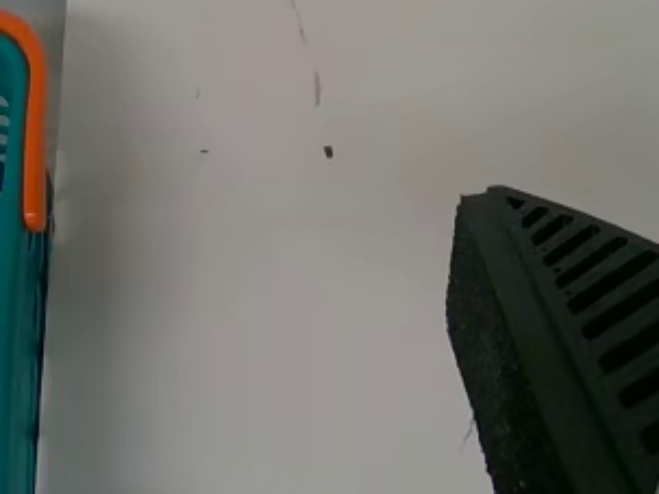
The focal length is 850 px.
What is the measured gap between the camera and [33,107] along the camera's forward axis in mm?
326

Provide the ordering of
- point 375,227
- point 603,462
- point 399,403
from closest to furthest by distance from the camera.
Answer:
point 603,462
point 399,403
point 375,227

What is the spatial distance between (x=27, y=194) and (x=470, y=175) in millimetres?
194

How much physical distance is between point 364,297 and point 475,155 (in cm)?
8.6

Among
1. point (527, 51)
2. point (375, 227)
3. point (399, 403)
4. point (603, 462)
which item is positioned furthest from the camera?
point (527, 51)

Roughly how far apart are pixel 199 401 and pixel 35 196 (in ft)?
0.344

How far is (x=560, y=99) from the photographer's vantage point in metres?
0.406

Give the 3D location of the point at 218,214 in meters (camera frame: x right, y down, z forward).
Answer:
(-0.050, -0.015, 0.381)

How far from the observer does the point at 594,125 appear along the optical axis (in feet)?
1.314

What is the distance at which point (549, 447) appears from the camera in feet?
0.274

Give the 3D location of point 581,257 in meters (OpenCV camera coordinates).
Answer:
(0.029, 0.001, 0.103)

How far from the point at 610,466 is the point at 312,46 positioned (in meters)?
0.358

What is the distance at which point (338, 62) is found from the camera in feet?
1.354

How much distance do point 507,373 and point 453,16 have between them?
35.5cm

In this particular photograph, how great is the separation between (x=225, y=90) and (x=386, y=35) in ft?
0.281

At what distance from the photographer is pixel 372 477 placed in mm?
339

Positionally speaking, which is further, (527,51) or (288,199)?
(527,51)

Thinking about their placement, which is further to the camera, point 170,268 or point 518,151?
point 518,151

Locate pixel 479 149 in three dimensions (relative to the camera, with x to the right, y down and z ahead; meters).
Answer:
(0.069, -0.046, 0.395)

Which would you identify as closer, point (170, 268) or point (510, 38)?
point (170, 268)

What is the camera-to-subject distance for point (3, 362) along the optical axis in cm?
27.9

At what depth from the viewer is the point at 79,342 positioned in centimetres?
35.6

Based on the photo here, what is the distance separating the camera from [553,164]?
1.287ft
